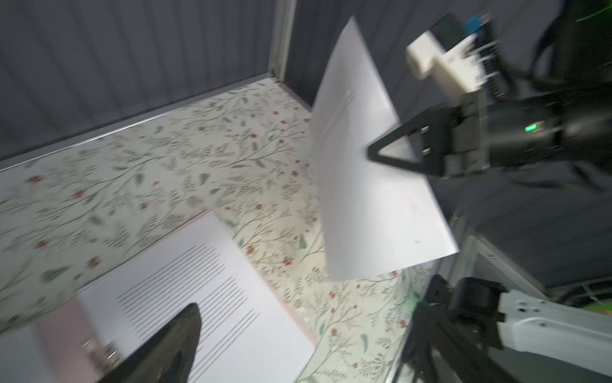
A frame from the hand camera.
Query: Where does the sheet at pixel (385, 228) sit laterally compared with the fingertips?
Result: Maybe 0.092 m to the right.
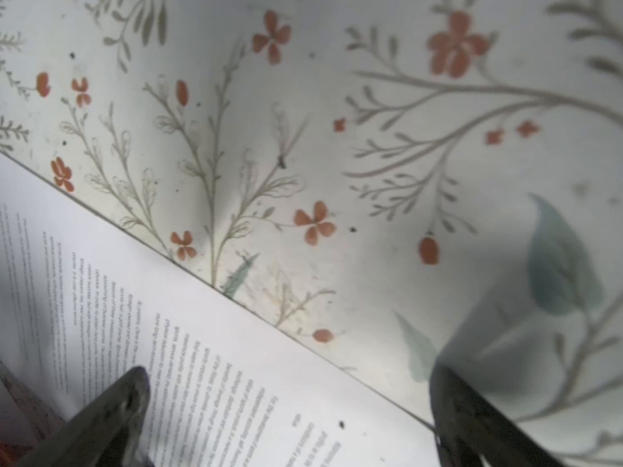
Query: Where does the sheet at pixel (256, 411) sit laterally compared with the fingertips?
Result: Maybe 0.015 m to the left.
